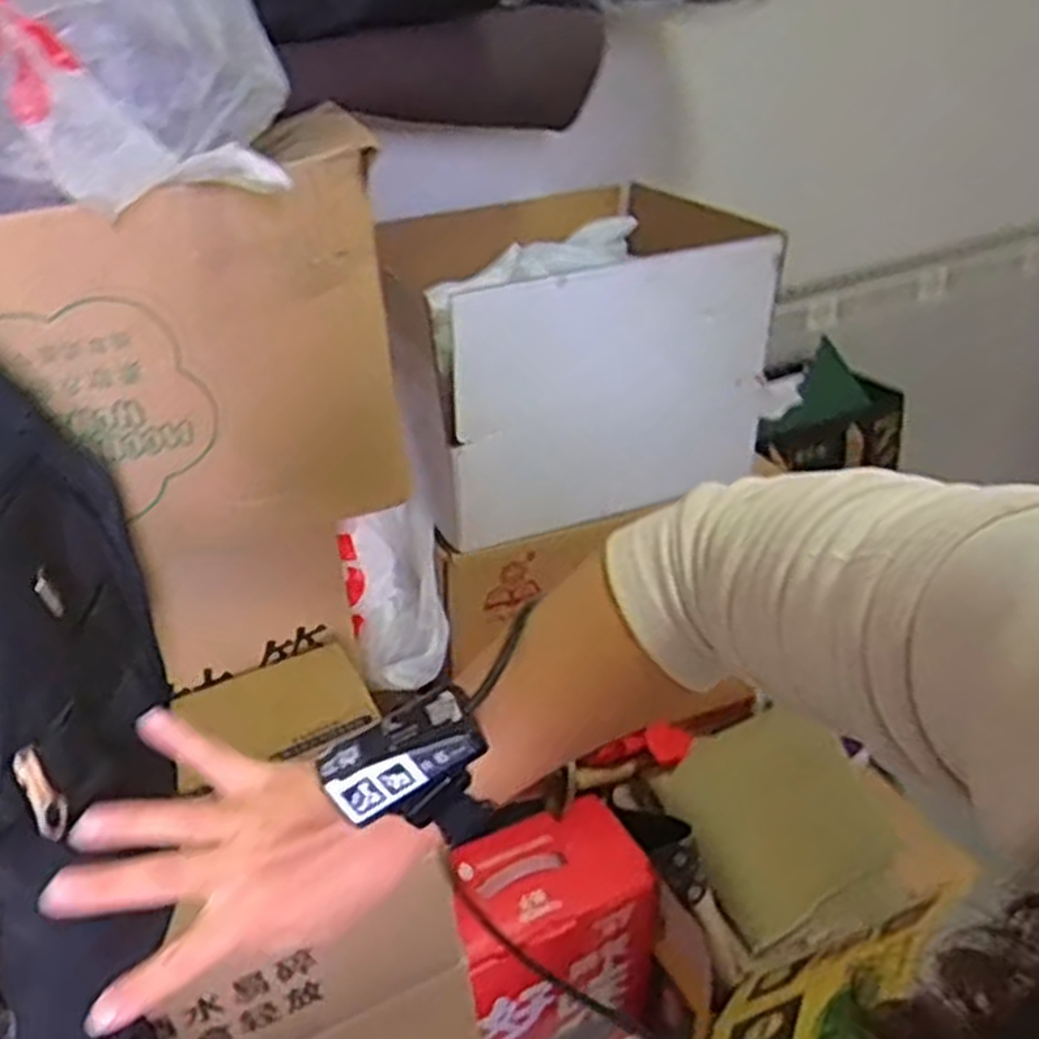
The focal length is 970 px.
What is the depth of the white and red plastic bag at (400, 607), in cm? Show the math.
Endpoints: (379, 510), (413, 691)
True size ~ 18.9 cm
Size in pixels = sqrt((413 - 379)**2 + (691 - 510)**2) = 184 px
Depth = focal length * true size / size in pixels = 970 * 18.9 / 184 = 99.6 cm
